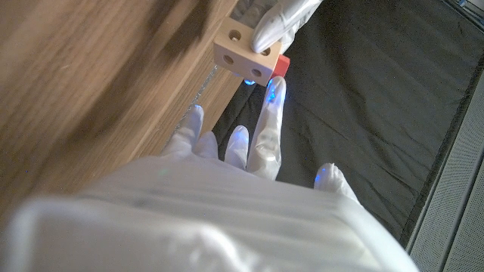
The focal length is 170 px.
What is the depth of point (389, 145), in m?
0.662
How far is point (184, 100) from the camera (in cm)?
32.5
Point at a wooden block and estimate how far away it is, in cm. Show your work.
Location: (252, 64)
Opposite edges: (215, 37), (274, 66)
Apparent size = sqrt((274 - 215)^2 + (66 - 37)^2) = 66 px
Actual size: about 6.0 cm
Distance from the camera = focal length * actual size / apparent size = 170 * 6.0 / 66 = 15.5 cm
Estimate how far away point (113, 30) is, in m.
0.150
